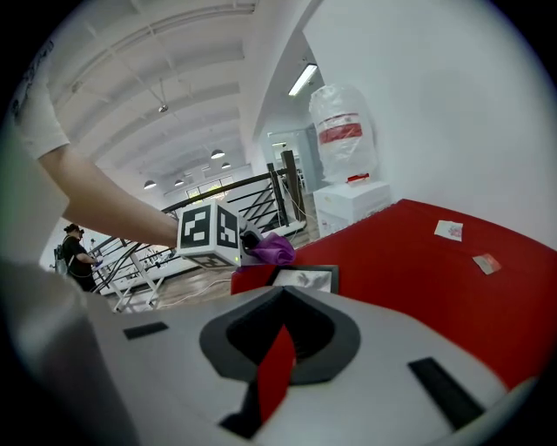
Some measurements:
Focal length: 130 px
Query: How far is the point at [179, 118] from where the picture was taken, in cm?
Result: 265.9 centimeters.
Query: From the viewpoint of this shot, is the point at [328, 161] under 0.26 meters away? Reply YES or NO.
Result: NO.
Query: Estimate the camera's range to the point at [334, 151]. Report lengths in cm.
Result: 50.1 centimeters.
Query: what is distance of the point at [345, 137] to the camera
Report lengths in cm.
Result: 44.8 centimeters.
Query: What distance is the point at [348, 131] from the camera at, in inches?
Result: 17.1 inches.
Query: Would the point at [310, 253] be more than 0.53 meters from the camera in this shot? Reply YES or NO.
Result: NO.
